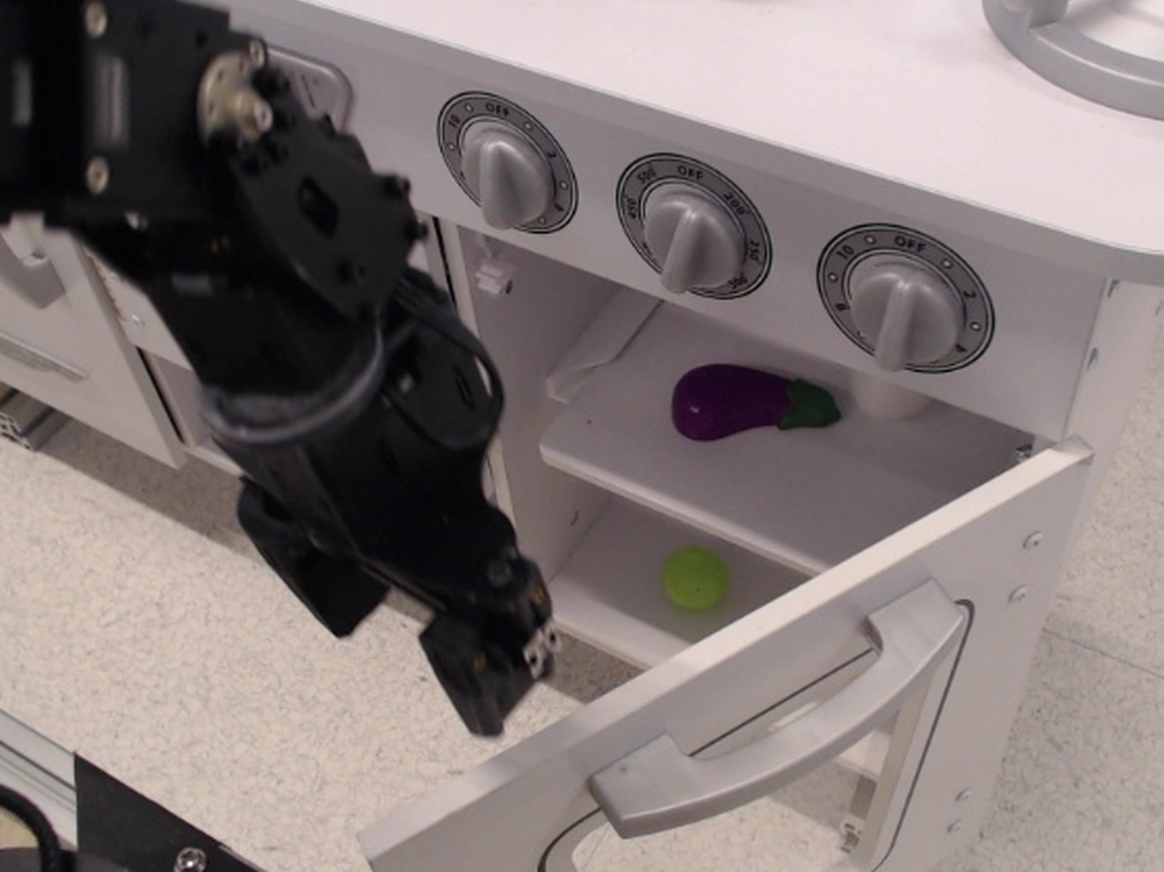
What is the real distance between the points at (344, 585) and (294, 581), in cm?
1.6
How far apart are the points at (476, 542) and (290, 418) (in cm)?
5.2
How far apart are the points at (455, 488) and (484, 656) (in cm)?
3.8
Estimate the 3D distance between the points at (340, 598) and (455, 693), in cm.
5.7
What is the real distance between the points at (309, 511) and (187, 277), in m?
0.072
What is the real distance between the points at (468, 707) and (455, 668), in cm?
2.6
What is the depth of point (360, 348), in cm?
25.8
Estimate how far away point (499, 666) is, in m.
0.290
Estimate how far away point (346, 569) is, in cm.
33.6
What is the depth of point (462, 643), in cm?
27.6
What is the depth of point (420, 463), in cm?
28.2
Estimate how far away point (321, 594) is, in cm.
33.2
